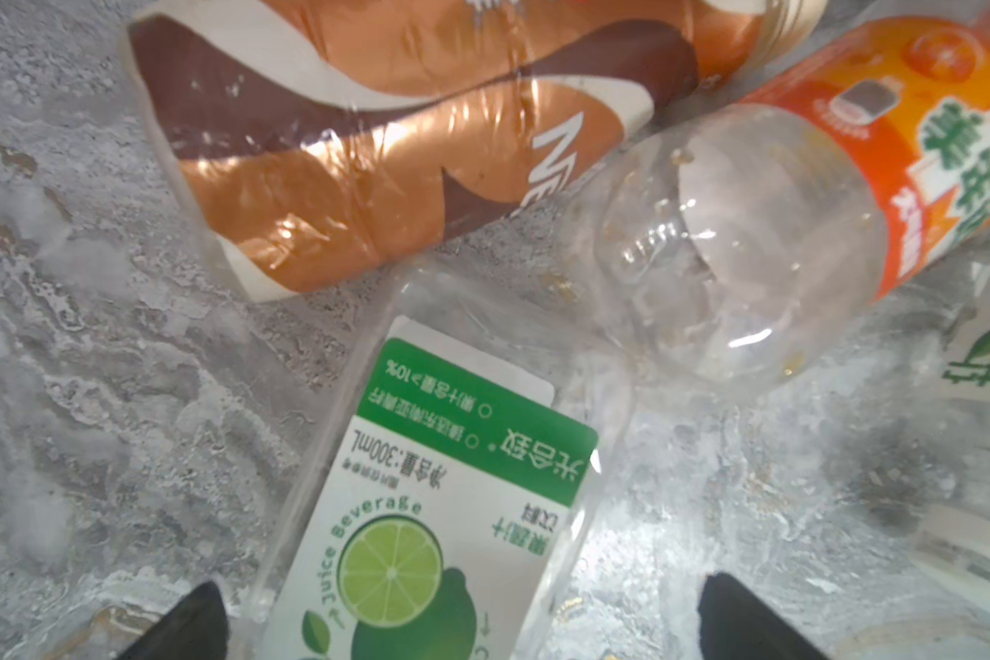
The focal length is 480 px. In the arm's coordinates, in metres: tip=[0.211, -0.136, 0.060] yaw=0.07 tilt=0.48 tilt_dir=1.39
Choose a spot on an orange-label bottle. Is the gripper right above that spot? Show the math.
Orange-label bottle: pixel (913, 92)
Spot straight below the gripper: (451, 580)
Offset right in the image ≈ 0.094 m
Offset up in the image ≈ 0.096 m
Image right, in the arm's axes = (cos(yaw), sin(yaw)) = (cos(0.07), sin(0.07)) = (0.998, 0.070)
Image up, in the arm's axes = (-sin(yaw), cos(yaw)) = (-0.070, 0.998)
Move = offset right * image right + offset up * image up = 0.094 * (0.998, 0.070) + 0.096 * (-0.070, 0.998) = (0.087, 0.102) m
New position = tip + move = (0.211, -0.136) + (0.087, 0.102) = (0.298, -0.034) m
Distance to move = sqrt(0.087^2 + 0.102^2) = 0.134 m
Lined up (within 0.02 m)? 0.134 >= 0.02, so no
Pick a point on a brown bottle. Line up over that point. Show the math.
Brown bottle: pixel (387, 89)
Spot straight below the gripper: (451, 580)
Offset right in the image ≈ -0.013 m
Offset up in the image ≈ 0.089 m
Image right, in the arm's axes = (cos(yaw), sin(yaw)) = (cos(0.07), sin(0.07)) = (0.998, 0.070)
Image up, in the arm's axes = (-sin(yaw), cos(yaw)) = (-0.070, 0.998)
Move = offset right * image right + offset up * image up = -0.013 * (0.998, 0.070) + 0.089 * (-0.070, 0.998) = (-0.019, 0.088) m
New position = tip + move = (0.211, -0.136) + (-0.019, 0.088) = (0.192, -0.048) m
Distance to move = sqrt((-0.019)^2 + 0.088^2) = 0.090 m
Lined up already (within 0.02 m)? 0.090 >= 0.02, so no
